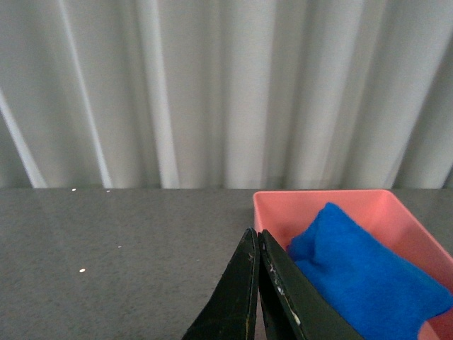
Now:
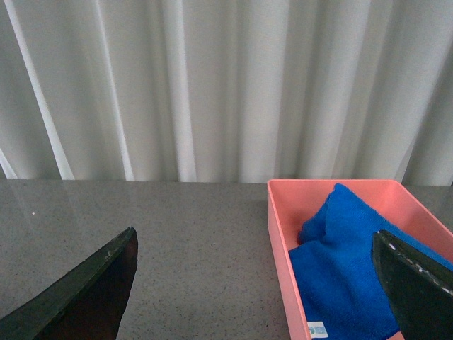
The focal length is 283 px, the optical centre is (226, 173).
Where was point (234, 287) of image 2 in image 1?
hidden
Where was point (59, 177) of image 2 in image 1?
[29, 185]
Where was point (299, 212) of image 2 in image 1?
[287, 224]
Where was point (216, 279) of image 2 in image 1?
[199, 303]
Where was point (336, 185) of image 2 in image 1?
[327, 204]
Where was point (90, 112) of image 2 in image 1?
[61, 115]
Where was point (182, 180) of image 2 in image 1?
[164, 186]
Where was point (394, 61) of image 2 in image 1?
[388, 61]
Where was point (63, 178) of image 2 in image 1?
[34, 186]
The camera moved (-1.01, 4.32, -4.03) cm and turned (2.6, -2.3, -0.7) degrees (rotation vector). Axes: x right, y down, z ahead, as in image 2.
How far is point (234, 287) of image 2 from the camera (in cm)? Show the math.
Same point in image 1: hidden, so can't triangulate
Depth by eye ≈ 43.6 cm
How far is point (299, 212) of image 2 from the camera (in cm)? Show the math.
Same point in image 1: (287, 224)
Lens distortion: small
Without the rotation = (287, 224) rotated by (-2.6, 2.3, 0.7) degrees = (299, 239)
Disparity in y = 239 - 212 = 27 px
Pixels from centre = 239 - 173 = 66 px
Depth = (focal length * move down - pixels from centre * move ahead) / disparity = (283 * 4.32 - 66 * (-4.03)) / 27 = (1222.56 - (-265.98)) / 27 = 1488.54 / 27 = 55.1 cm
